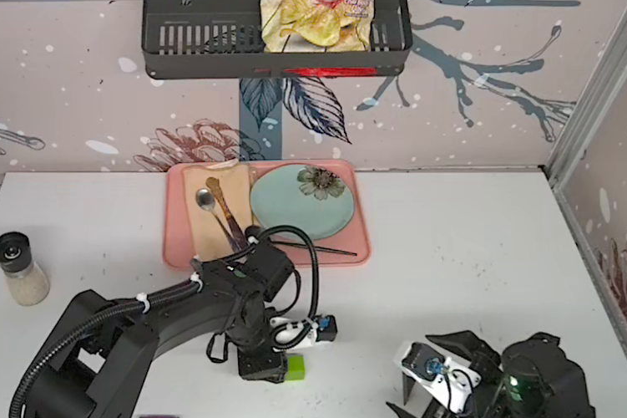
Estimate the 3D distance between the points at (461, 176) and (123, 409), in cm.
92.4
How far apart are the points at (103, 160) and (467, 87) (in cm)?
72.5
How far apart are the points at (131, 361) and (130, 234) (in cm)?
61.4
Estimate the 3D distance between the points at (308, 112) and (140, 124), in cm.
32.9
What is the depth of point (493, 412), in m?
0.636
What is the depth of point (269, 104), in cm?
116.0
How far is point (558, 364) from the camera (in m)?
0.568
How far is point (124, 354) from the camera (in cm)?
53.6
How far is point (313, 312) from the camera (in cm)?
85.1
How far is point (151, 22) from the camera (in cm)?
94.8
